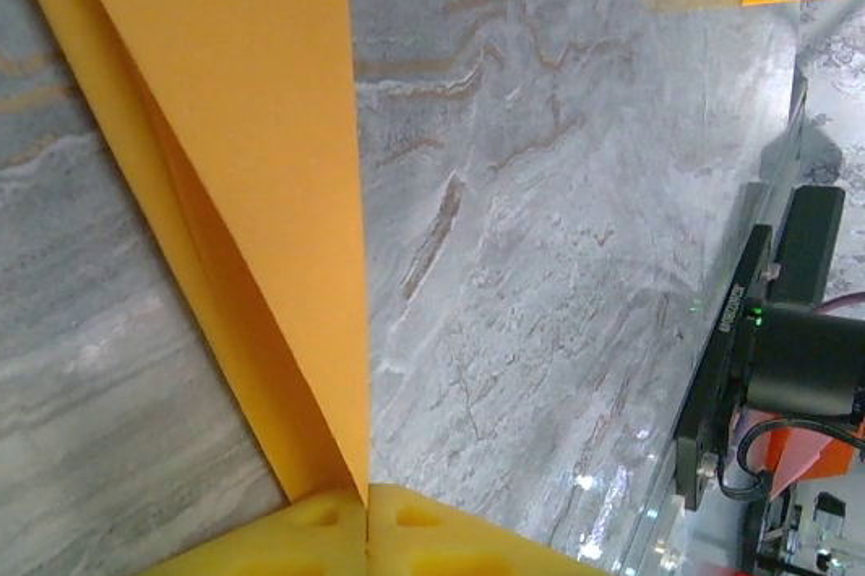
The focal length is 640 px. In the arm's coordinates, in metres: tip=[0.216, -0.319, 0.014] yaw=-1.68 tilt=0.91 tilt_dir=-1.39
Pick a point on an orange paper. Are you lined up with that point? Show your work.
Orange paper: at (195, 7)
Spot straight below the gripper: (331, 508)
Gap right in the picture ≈ -0.023 m
Gap up in the picture ≈ 0.067 m
Picture right, in the arm's axes = (cos(yaw), sin(yaw)) = (cos(-1.68), sin(-1.68)) = (-0.109, -0.994)
Picture up, in the arm's axes = (-sin(yaw), cos(yaw)) = (0.994, -0.109)
Move = gap right * picture right + gap up * picture up = -0.023 * (-0.109, -0.994) + 0.067 * (0.994, -0.109) = (0.069, 0.016) m
Goal = tip + move = (0.216, -0.319) + (0.069, 0.016) = (0.285, -0.303) m
Distance to move = sqrt(0.069^2 + 0.016^2) = 0.071 m
Lined up (within 0.02 m)? 0.071 >= 0.02, so no
